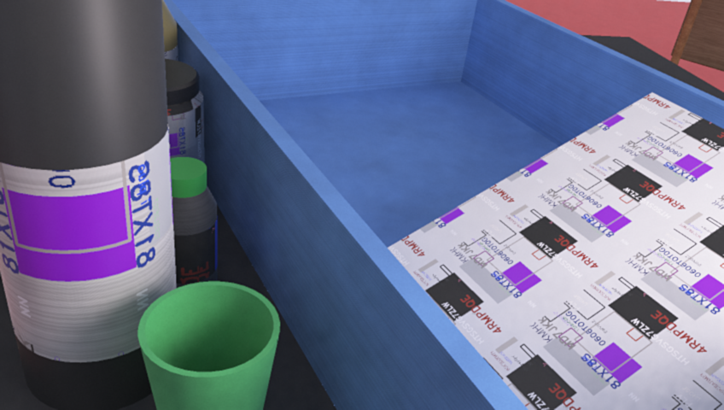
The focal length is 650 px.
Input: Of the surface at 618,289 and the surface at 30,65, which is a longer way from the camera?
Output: The surface at 618,289
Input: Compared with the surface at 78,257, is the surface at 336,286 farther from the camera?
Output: Yes
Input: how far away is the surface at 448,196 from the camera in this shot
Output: 60.4 cm
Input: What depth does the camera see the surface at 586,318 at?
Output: 38.5 cm
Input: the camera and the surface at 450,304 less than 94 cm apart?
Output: Yes
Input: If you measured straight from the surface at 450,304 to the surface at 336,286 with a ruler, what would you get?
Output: 8.9 cm
